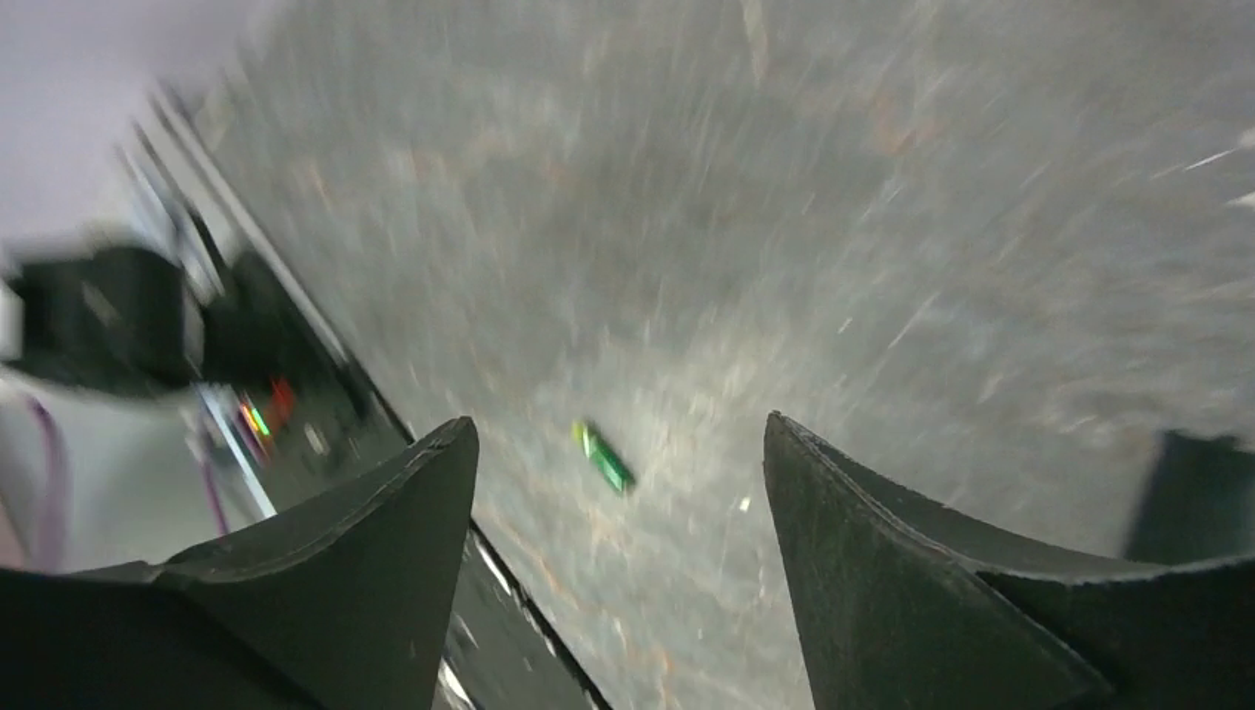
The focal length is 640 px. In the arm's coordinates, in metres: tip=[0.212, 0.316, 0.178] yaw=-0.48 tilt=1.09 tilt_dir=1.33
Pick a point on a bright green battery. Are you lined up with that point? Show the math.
Bright green battery: at (598, 451)
Spot straight below the gripper: (771, 443)
Gap right in the image ≈ -0.093 m
Gap up in the image ≈ -0.003 m
Image right, in the arm's axes = (cos(yaw), sin(yaw)) = (cos(-0.48), sin(-0.48)) = (0.887, -0.462)
Image up, in the arm's axes = (-sin(yaw), cos(yaw)) = (0.462, 0.887)
Move = gap right × image right + gap up × image up = -0.093 × (0.887, -0.462) + (-0.003) × (0.462, 0.887) = (-0.084, 0.040) m
Target = tip + move = (0.212, 0.316) + (-0.084, 0.040) = (0.128, 0.356) m
Distance to move = √((-0.084)² + 0.040²) = 0.093 m
Lined up (within 0.02 m)? 0.093 ≥ 0.02, so no
